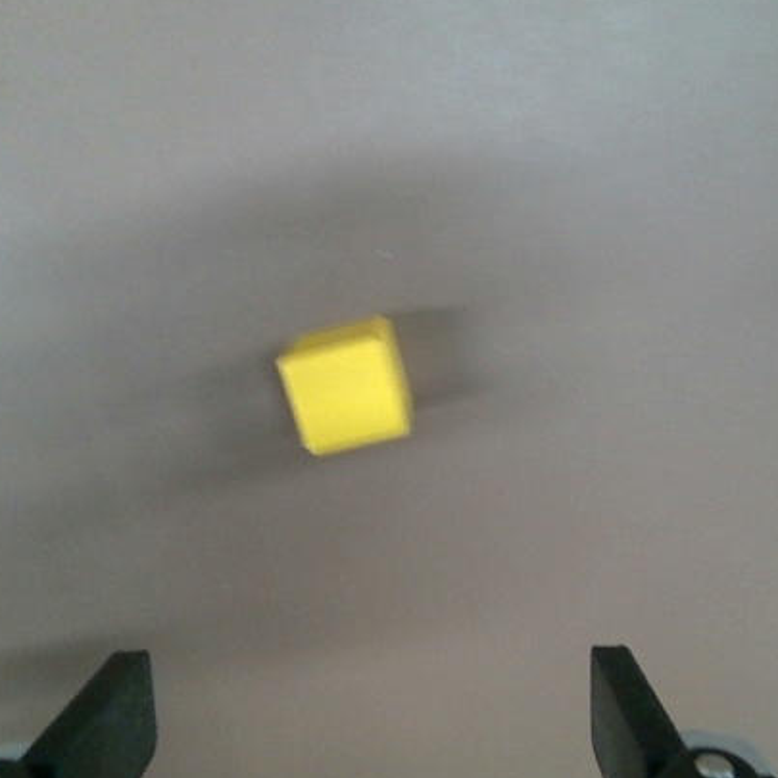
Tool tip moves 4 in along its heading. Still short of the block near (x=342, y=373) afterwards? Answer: yep
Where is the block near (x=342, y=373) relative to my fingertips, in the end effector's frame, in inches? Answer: 1.0 in to the left, then 1.8 in up, then 7.9 in forward
